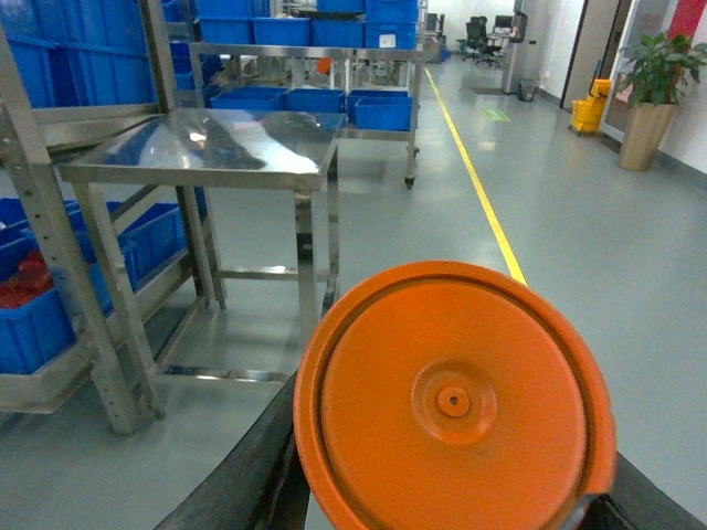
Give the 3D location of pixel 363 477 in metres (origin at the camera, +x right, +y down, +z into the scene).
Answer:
(0.000, 0.030, 0.065)

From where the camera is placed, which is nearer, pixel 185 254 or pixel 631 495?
pixel 631 495

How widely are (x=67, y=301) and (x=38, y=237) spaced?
0.163m

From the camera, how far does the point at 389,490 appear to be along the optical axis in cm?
6.4

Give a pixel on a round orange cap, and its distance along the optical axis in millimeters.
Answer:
(453,398), 68 millimeters

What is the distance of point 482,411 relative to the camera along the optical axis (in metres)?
0.067

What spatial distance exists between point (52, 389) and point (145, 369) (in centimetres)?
23.7

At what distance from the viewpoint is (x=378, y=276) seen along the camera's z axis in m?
0.070

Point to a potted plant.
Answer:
(652, 88)

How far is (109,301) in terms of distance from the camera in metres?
1.235

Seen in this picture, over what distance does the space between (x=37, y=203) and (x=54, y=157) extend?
0.132 metres

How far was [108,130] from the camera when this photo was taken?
3.561ft

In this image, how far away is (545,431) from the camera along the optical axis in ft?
0.215

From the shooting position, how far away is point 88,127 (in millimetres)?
1019

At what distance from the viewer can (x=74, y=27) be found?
3.491ft

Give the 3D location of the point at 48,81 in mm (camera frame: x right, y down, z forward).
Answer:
(-734, -457, 1034)

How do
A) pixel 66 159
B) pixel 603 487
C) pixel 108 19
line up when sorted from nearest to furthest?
pixel 603 487 → pixel 66 159 → pixel 108 19

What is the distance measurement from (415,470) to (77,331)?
1.189 meters

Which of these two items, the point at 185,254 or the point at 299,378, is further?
the point at 185,254
